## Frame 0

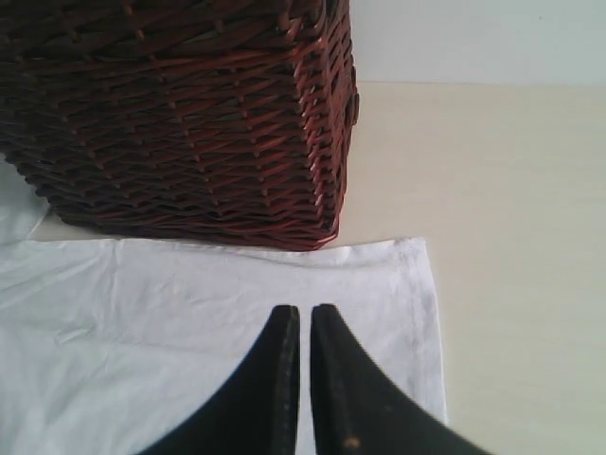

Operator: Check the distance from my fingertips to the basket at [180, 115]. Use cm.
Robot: 22.1 cm away.
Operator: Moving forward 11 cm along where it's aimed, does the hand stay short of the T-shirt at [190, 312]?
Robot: yes
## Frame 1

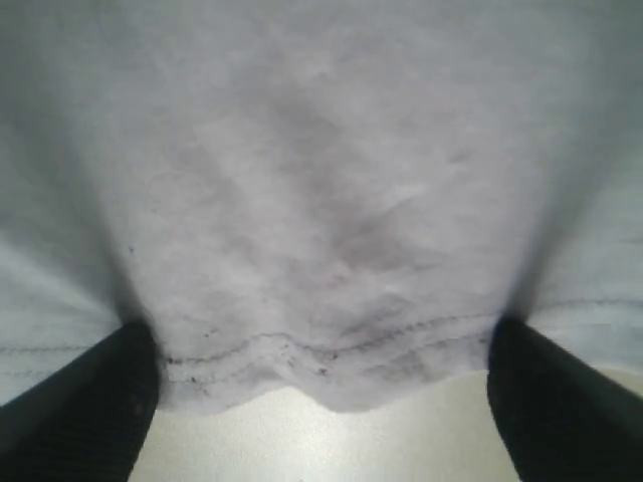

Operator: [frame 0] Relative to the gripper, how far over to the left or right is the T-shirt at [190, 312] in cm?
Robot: 9.3 cm to the left or so.
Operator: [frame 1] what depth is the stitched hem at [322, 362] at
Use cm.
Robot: That's 11.8 cm.
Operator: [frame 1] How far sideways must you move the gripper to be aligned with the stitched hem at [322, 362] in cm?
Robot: Probably 0.1 cm to the left.
